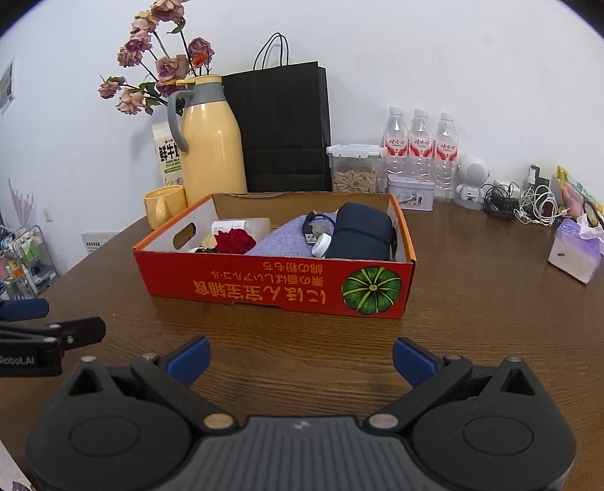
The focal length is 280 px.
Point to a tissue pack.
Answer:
(576, 251)

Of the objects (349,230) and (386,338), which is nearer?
(386,338)

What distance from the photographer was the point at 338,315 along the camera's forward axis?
0.297 metres

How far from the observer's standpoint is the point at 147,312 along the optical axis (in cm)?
31.5

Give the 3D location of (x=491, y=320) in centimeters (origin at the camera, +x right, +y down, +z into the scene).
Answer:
(21.9, 5.5, 27.0)

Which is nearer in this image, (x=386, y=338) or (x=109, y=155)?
(x=386, y=338)

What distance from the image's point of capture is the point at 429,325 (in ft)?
0.906

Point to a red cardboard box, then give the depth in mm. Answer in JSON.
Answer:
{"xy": [276, 281], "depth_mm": 286}

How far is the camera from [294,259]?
266mm

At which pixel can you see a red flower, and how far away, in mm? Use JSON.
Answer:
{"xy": [235, 242], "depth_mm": 341}

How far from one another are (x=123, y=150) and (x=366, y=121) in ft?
2.772

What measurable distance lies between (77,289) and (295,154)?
20.83 inches

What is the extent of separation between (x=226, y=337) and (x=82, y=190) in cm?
122.8

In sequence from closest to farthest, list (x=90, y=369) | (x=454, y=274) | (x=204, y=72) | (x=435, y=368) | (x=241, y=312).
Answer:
(x=90, y=369) → (x=435, y=368) → (x=241, y=312) → (x=454, y=274) → (x=204, y=72)

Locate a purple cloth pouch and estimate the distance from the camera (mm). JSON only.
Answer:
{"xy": [283, 242], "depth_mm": 318}

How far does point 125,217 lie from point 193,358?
3.670ft

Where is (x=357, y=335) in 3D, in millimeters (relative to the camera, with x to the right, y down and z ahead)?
(54, 63, 271)

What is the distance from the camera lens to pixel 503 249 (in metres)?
0.410

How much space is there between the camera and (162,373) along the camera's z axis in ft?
0.241

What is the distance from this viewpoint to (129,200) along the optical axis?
2.999 ft

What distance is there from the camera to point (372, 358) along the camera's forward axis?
244 mm

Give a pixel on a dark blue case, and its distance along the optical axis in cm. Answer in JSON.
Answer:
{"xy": [361, 230], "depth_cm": 31.7}
